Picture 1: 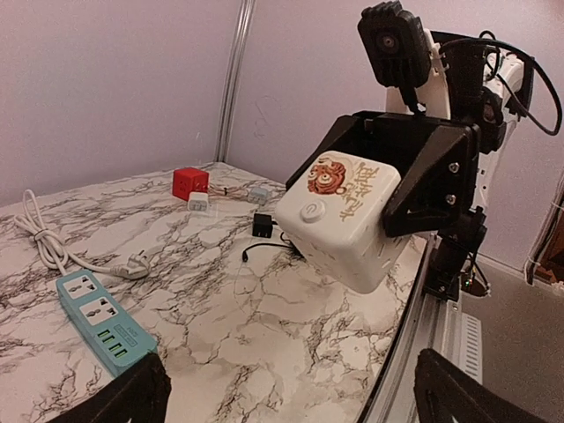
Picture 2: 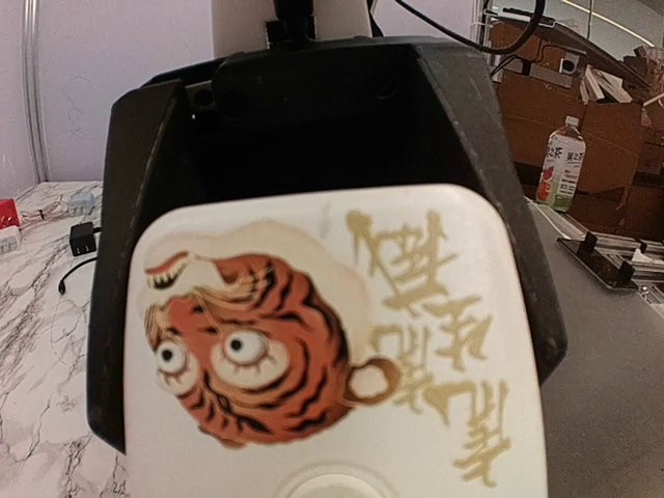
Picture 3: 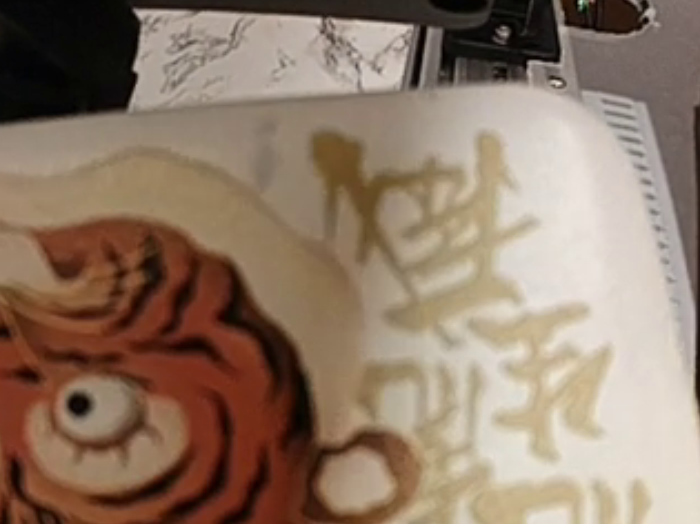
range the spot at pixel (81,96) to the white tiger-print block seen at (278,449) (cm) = 7.4
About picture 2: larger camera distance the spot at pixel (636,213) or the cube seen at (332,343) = spot at pixel (636,213)
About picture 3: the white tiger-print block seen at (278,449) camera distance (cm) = 4.1
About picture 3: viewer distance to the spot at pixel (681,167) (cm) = 35.4
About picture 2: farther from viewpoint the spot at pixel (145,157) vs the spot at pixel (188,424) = spot at pixel (145,157)
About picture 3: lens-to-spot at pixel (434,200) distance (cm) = 4.6
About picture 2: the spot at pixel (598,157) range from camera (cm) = 179.2
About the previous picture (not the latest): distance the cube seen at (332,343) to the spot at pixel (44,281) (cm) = 44.8
